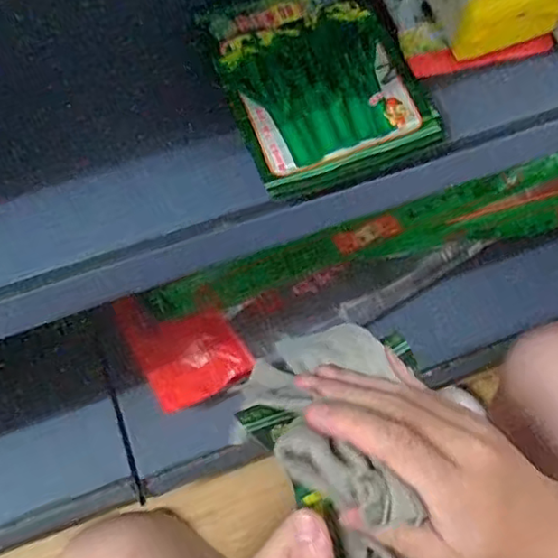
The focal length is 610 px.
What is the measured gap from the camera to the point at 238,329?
0.755m

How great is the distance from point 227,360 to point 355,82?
0.408m

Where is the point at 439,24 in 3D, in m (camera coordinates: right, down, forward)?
(0.122, -0.191, 0.473)

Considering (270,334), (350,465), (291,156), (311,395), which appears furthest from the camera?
(270,334)

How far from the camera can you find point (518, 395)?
0.464 meters

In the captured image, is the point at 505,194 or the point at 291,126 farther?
the point at 505,194

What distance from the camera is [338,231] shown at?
0.701 metres

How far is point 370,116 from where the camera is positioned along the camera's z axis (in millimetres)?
439

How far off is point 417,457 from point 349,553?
6.0cm

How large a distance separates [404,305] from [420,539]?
1.862 feet

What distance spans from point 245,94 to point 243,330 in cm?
36.2

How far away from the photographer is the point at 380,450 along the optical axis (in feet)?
0.883

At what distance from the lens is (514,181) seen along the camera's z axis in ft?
2.406

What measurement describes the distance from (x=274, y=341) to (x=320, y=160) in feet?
1.206

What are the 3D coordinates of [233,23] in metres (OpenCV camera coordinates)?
(-0.034, -0.192, 0.486)

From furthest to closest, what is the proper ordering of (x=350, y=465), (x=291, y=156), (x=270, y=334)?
(x=270, y=334), (x=291, y=156), (x=350, y=465)

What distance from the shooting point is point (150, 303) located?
74.9 cm

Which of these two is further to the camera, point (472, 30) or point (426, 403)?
point (472, 30)

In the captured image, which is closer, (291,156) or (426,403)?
(426,403)

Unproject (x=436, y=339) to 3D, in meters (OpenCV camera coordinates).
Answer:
(0.230, 0.088, 0.873)

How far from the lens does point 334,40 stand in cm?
46.8

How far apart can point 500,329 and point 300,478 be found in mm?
703

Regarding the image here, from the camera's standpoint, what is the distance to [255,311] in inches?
30.15
